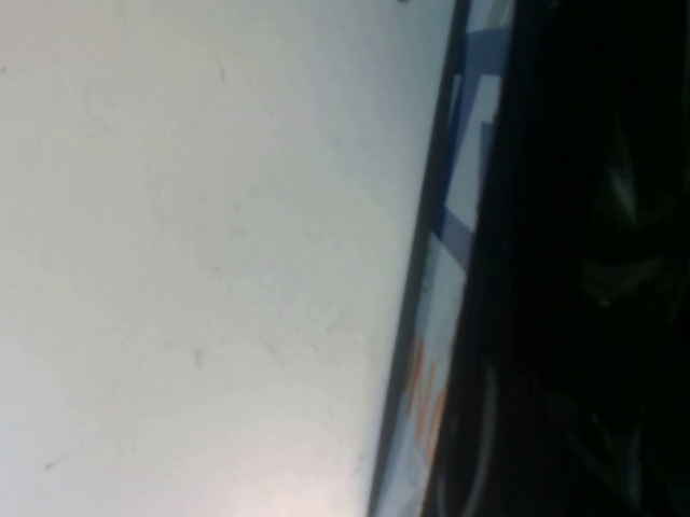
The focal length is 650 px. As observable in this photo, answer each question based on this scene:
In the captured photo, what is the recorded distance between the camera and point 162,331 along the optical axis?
0.476 ft

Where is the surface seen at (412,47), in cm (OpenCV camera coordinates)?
(1.5, -4.4, 13.1)

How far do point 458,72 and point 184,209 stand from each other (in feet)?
0.209

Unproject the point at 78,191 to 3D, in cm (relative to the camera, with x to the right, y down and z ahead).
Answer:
(-5.4, -1.6, 13.6)

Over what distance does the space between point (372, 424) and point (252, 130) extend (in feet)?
0.241

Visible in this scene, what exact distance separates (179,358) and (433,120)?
0.077 metres

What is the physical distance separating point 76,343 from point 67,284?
14 millimetres

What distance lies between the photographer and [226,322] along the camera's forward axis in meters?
0.145

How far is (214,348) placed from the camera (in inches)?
5.78

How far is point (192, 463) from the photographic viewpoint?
0.155m

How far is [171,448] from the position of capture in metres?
0.153

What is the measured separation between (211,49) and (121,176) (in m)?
0.032

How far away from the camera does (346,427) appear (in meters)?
0.154

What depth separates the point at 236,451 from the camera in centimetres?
15.4

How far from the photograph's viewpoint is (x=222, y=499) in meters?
0.158

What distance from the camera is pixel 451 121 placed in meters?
0.136

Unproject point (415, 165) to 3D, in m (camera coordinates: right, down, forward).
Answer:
(0.017, -0.021, 0.138)

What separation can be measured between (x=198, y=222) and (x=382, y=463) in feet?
0.238
